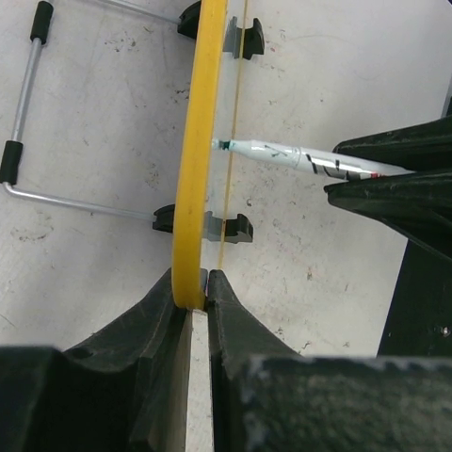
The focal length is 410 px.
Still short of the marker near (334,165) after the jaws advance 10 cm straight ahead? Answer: No
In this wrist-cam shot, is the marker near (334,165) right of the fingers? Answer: Yes
